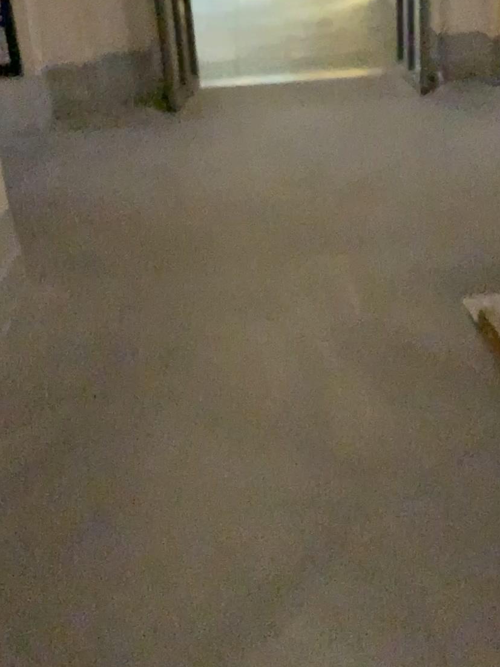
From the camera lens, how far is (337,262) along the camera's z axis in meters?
4.05

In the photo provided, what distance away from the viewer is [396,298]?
3692mm

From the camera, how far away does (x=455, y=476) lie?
264cm

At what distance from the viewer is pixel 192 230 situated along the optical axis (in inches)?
178

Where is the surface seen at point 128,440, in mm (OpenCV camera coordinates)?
(-354, 308, 2950)

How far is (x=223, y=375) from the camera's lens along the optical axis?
10.7ft

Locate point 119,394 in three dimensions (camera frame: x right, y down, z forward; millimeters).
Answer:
(-416, 191, 3205)

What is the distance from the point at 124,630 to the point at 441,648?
27.2 inches

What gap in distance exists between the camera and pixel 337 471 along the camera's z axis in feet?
8.90

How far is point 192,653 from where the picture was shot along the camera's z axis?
217cm

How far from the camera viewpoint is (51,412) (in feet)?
10.3

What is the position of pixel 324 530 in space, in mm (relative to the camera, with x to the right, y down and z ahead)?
(186, 487, 2490)

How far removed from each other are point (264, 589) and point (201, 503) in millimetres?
382

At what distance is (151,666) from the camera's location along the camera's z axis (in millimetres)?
2144
